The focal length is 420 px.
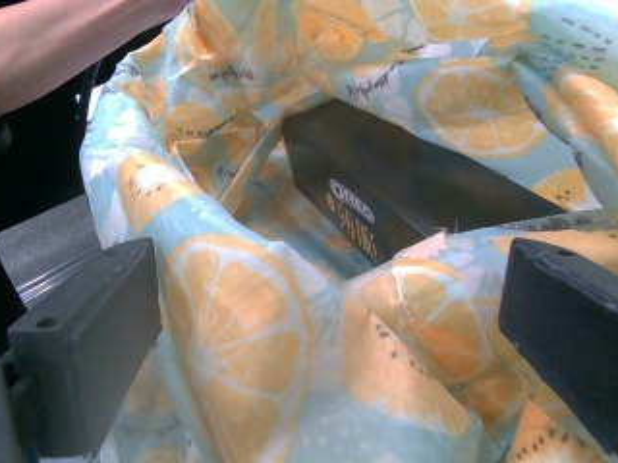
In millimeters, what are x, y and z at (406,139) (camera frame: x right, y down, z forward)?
(47, -45, 208)

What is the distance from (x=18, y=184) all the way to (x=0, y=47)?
1334 millimetres

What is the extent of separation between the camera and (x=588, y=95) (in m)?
0.13

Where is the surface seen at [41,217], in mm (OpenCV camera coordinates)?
(-1111, -60, 1687)

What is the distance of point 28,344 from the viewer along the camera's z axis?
0.194ft

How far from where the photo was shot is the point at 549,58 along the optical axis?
141mm

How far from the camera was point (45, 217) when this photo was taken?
1.68 meters

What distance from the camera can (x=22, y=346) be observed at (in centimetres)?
5.9

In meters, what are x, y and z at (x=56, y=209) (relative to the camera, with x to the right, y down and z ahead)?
(-1.052, -0.093, 1.699)

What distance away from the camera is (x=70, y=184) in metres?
1.53

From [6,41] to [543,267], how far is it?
1.429 ft

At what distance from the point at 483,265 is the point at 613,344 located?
0.153 ft

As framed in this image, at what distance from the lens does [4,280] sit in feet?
1.54

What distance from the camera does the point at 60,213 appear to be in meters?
1.68

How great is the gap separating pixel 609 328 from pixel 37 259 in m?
1.77

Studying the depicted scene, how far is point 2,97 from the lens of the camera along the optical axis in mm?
361
